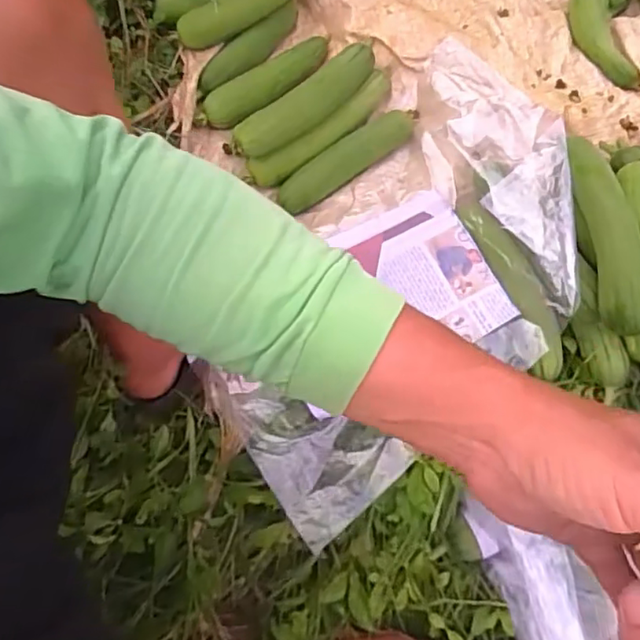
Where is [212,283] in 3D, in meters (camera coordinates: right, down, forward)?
(-0.052, -0.021, 0.300)

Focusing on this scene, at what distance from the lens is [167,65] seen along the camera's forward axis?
0.86m

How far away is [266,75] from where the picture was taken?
0.84 metres

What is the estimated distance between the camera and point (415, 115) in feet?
2.67

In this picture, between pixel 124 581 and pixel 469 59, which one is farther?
pixel 469 59

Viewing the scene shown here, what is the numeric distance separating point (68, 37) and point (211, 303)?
8.06 inches

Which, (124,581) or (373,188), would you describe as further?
(373,188)

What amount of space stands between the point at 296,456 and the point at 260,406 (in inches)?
2.64

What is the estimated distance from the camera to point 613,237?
2.031ft

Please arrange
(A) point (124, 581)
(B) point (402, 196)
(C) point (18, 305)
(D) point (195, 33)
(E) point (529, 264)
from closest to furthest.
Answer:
1. (C) point (18, 305)
2. (A) point (124, 581)
3. (E) point (529, 264)
4. (B) point (402, 196)
5. (D) point (195, 33)

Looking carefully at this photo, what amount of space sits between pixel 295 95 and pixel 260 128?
0.229 feet

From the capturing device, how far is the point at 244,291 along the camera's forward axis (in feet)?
0.97

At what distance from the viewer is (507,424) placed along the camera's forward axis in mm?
277

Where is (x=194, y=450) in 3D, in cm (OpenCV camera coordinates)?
(-13.3, 13.1, 69.5)

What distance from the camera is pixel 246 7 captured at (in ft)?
2.81

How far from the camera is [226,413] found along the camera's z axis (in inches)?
26.91

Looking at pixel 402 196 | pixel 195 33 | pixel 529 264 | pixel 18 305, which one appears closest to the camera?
pixel 18 305

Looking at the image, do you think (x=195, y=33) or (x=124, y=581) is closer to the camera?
(x=124, y=581)

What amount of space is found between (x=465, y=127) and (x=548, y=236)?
0.657 ft

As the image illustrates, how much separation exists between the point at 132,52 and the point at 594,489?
2.760 ft

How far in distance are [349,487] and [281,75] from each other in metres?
0.58

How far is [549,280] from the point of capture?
67.5cm

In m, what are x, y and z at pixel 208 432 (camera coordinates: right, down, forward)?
(-0.117, 0.111, 0.689)
